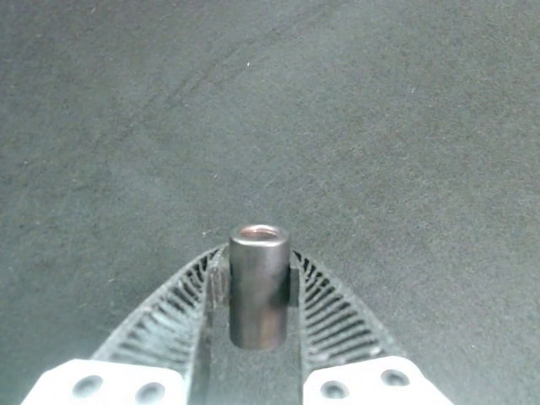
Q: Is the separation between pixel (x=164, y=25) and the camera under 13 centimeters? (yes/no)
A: no
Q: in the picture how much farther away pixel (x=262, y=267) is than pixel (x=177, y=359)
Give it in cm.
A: about 3.9 centimeters
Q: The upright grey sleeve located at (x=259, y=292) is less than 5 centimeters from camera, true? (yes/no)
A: no
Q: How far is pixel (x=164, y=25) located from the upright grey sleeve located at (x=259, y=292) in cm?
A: about 19.0 centimeters
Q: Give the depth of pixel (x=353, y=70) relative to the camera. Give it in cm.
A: about 22.5 centimeters
